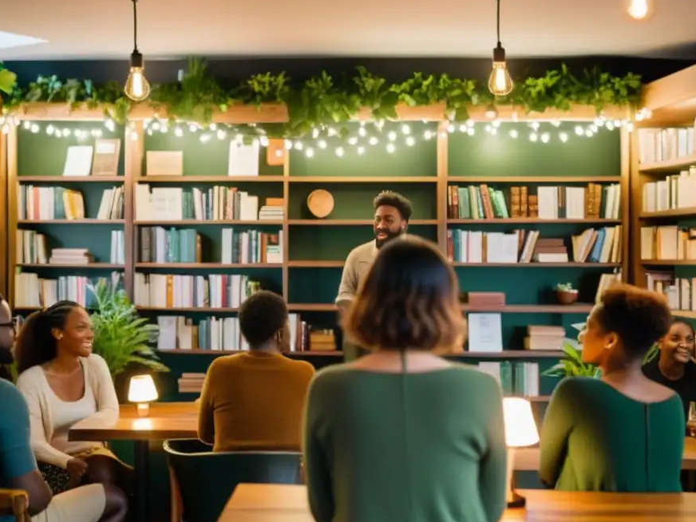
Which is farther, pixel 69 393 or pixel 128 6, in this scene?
pixel 128 6

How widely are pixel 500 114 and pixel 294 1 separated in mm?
1958

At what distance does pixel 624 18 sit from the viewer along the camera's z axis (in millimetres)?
6039

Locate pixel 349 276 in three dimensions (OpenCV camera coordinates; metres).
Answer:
(0.01, 0.10, 6.20)

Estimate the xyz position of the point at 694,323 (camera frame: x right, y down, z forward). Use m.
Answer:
(2.48, 0.45, 6.96)

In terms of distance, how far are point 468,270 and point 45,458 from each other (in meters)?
4.15

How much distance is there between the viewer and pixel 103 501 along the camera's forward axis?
12.5 ft

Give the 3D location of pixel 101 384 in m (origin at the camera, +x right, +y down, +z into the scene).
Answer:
(-1.14, 0.57, 4.48)

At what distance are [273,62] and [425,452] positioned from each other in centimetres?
575

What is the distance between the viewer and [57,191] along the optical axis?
7249 millimetres

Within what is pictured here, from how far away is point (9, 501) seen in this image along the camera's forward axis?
2737mm

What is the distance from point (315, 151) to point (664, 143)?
100 inches

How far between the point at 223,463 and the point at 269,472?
0.54 ft

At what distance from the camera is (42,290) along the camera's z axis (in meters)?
7.30

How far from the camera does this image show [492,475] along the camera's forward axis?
6.75ft

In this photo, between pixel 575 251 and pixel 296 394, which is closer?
pixel 296 394

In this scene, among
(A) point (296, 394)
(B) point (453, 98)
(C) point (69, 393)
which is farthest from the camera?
(B) point (453, 98)

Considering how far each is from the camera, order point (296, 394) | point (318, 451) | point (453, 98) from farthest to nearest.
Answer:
point (453, 98) > point (296, 394) > point (318, 451)

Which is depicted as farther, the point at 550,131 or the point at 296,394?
the point at 550,131

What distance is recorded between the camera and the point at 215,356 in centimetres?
727

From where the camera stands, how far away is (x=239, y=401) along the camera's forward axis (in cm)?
359

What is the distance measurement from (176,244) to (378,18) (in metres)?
2.34

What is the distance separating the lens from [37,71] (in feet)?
24.5
